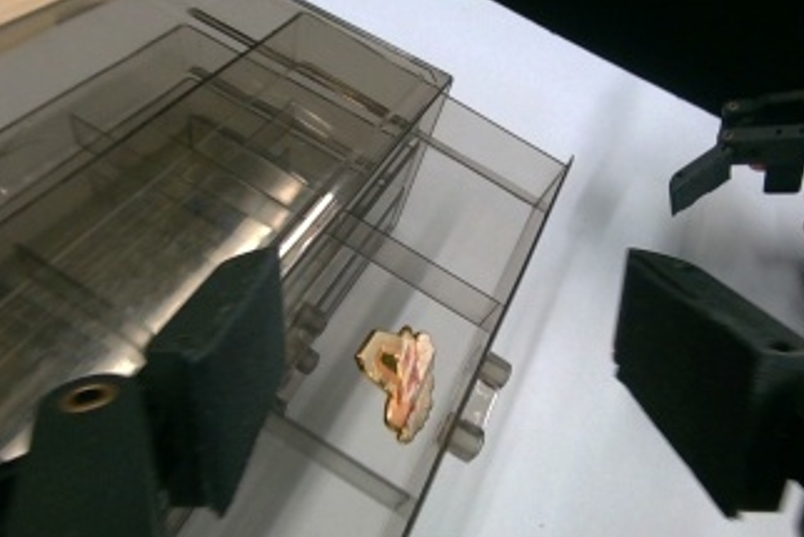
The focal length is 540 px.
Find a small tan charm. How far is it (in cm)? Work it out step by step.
Pixel: (400, 383)
Edges: (395, 333), (395, 433)
Apparent size = 433 − 333 = 100 px
True size ≈ 3.1 cm
Distance from the camera = focal length × true size / apparent size = 540 × 3.1 / 100 = 16.7 cm
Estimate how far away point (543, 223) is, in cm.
19.9
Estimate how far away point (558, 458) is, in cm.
25.5
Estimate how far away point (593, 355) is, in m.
0.29
